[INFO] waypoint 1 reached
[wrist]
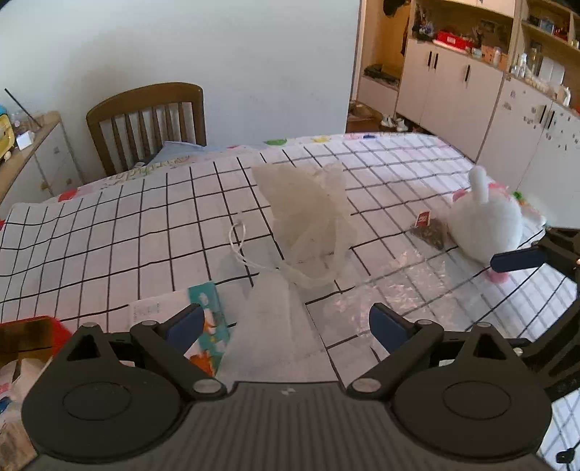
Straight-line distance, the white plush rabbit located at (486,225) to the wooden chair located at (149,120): 40.9 inches.
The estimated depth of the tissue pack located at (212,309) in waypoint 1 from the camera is 8.3 inches.
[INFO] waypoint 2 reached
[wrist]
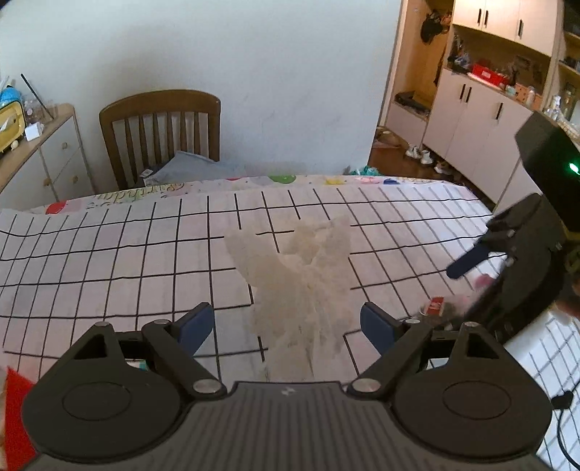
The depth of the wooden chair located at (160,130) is 33.0 inches.
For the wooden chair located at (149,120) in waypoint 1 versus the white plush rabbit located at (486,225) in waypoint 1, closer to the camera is the white plush rabbit.
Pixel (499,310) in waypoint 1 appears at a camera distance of 9.0 inches.
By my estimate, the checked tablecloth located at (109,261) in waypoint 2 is 10.4 inches from the camera.
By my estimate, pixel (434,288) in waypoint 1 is 10.0 inches from the camera.
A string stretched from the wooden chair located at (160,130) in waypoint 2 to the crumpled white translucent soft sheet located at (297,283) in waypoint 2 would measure 35.4 inches.
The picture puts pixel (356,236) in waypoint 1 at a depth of 11.9 inches.
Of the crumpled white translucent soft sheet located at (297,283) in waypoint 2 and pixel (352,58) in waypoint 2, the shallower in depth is the crumpled white translucent soft sheet located at (297,283) in waypoint 2.
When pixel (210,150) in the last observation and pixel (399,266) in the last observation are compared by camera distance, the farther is pixel (210,150) in the last observation.
